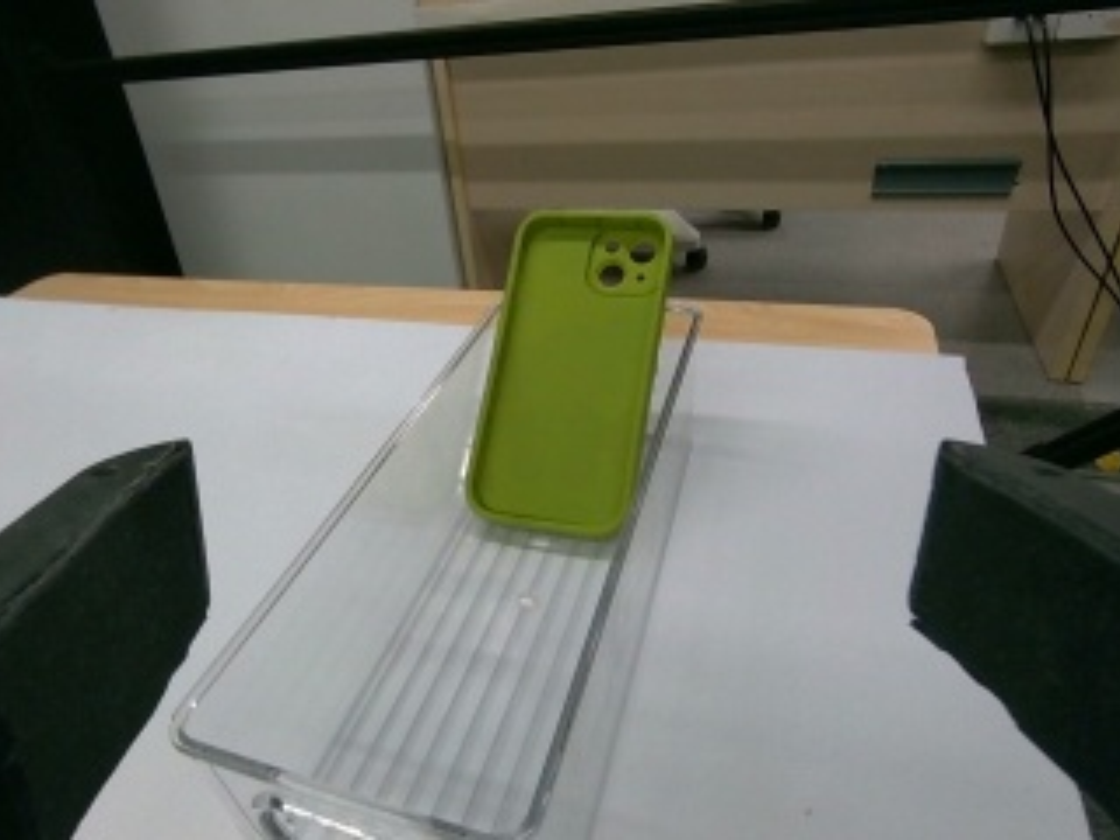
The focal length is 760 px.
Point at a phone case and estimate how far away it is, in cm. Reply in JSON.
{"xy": [565, 411], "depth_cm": 34.5}
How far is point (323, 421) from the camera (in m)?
0.441
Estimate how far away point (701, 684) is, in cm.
26.5
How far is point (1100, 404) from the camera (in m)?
1.352
